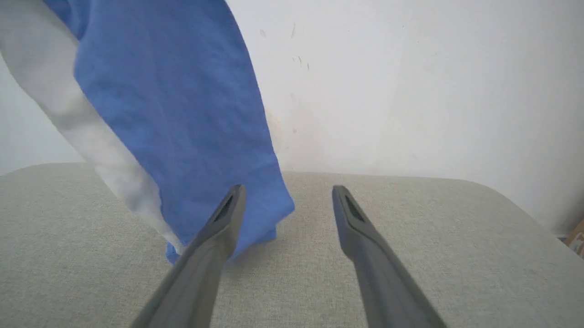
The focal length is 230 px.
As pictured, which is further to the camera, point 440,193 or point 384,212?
point 440,193

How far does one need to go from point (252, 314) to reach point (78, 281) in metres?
0.19

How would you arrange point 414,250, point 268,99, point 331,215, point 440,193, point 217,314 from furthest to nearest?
point 268,99 > point 440,193 > point 331,215 > point 414,250 > point 217,314

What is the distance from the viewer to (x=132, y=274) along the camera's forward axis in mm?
236

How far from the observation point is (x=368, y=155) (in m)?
0.59

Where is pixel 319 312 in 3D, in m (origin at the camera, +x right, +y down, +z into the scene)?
(0.027, 0.142, 0.212)

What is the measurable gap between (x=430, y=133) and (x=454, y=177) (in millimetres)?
166

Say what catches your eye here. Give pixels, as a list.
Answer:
- garment (174, 99)

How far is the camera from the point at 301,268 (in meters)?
0.25

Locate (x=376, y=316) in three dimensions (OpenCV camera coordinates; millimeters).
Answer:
(24, 42, 61)

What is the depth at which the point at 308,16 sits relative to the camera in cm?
44.3

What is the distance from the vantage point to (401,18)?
0.43m

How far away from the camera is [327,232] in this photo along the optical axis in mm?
301

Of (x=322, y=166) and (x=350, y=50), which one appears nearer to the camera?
(x=350, y=50)

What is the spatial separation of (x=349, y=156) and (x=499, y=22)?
1.347 ft

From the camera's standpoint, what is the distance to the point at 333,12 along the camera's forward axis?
43.7 centimetres

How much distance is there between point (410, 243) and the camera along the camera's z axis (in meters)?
0.29

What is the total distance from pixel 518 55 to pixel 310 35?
0.45 m
